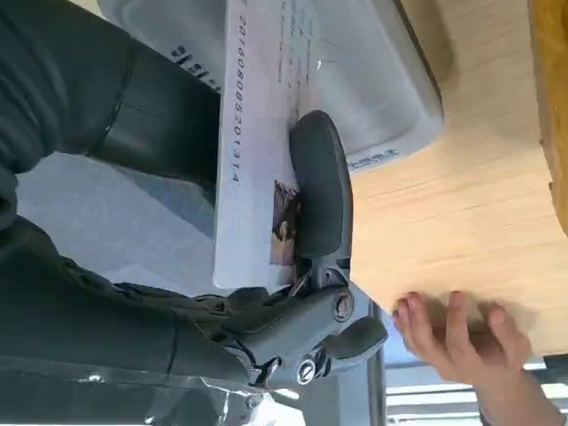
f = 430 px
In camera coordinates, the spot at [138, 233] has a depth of 190.3 cm.
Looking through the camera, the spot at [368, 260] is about 32.8 cm away.
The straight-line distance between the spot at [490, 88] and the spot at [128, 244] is 199.8 cm.
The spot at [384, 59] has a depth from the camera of 14.5 cm.
